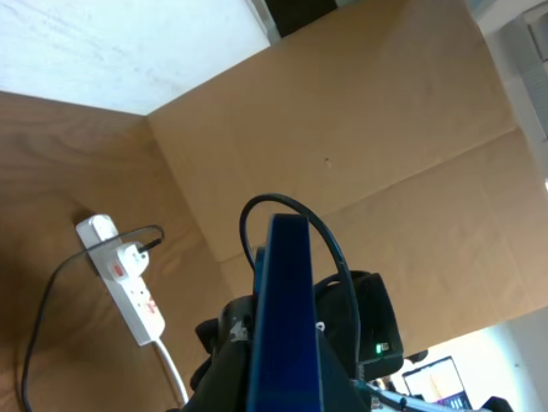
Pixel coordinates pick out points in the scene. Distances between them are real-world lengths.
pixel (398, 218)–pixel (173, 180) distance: 21.7 inches.
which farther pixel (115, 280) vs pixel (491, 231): Pixel (491, 231).
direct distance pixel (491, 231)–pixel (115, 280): 30.8 inches.
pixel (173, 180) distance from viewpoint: 39.5 inches.
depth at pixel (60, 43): 20.5 inches.
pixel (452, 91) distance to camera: 33.5 inches.
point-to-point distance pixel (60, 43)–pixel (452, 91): 29.1 inches.
